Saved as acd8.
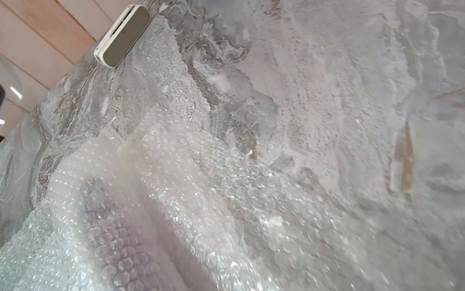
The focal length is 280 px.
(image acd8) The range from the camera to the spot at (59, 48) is 52.6 centimetres.
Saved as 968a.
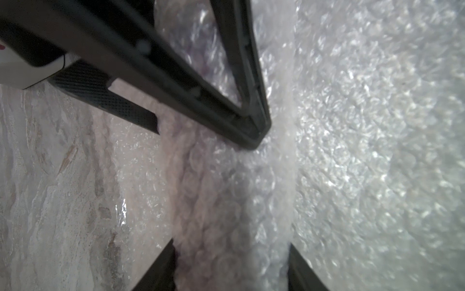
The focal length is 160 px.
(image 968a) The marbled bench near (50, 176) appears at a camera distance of 20.4 centimetres.
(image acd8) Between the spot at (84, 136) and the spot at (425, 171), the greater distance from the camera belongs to the spot at (84, 136).
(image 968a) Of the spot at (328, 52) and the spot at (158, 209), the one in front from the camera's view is the spot at (328, 52).
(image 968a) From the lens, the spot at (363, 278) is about 9.7 centimetres away.
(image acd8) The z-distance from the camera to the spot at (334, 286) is 16.5 centimetres.
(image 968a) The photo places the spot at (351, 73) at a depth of 9.7 centimetres.
